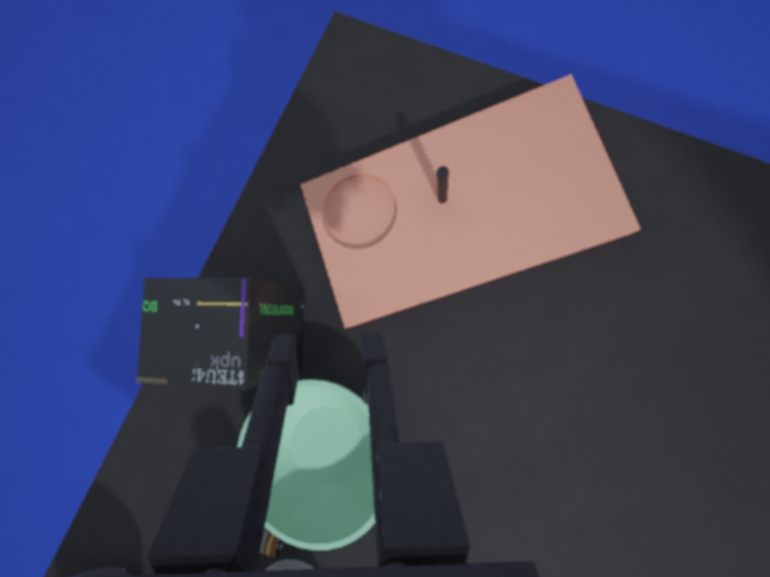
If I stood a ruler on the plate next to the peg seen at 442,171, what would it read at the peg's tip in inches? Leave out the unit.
1.8
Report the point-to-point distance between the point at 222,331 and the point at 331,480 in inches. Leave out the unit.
5.0
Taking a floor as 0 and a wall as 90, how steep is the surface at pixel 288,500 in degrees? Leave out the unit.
56
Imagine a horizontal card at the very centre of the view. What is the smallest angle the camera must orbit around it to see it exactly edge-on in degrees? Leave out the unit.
81
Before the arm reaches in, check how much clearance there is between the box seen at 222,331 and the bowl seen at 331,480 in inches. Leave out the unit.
0.2
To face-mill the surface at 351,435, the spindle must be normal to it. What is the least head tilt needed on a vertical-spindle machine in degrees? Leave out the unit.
0
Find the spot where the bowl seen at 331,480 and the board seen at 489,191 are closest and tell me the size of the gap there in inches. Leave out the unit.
1.4
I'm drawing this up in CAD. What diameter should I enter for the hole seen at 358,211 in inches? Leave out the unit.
1.9
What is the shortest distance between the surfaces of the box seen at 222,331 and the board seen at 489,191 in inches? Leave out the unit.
0.9
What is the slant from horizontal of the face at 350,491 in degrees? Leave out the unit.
41
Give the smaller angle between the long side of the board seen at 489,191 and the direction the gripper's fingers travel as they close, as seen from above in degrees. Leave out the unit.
17
